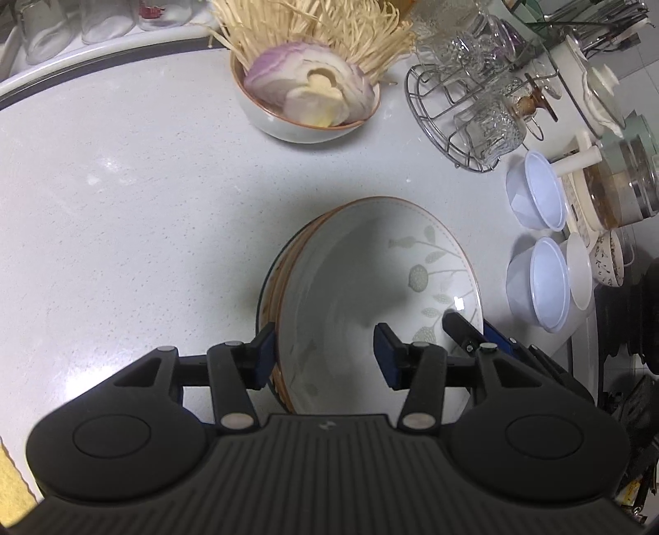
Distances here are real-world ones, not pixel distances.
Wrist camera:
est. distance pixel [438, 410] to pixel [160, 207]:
9in
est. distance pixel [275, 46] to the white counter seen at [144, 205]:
6in
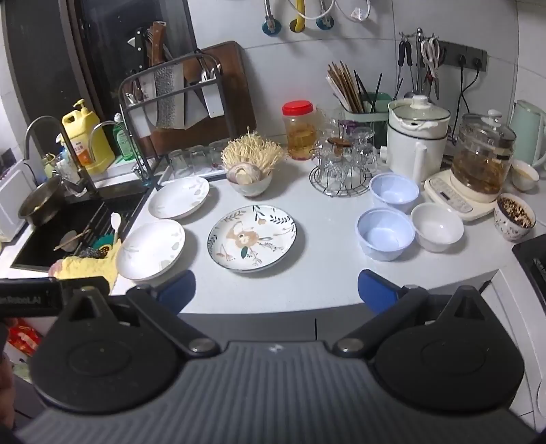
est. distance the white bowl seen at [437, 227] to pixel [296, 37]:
25in
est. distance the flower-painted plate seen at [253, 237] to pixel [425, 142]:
19in
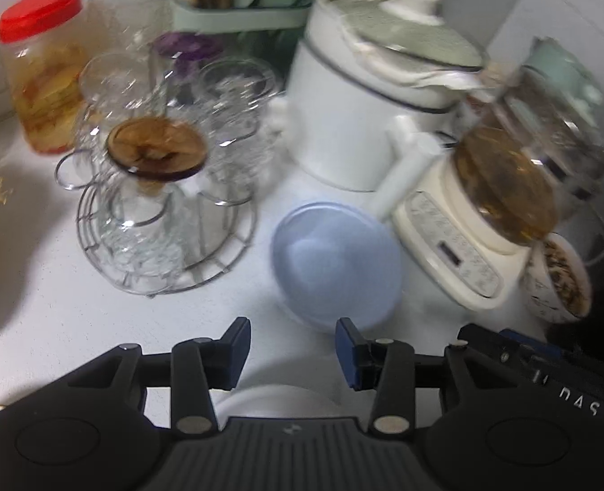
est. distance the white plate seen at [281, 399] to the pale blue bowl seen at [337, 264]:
6in
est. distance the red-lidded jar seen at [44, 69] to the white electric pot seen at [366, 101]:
12in
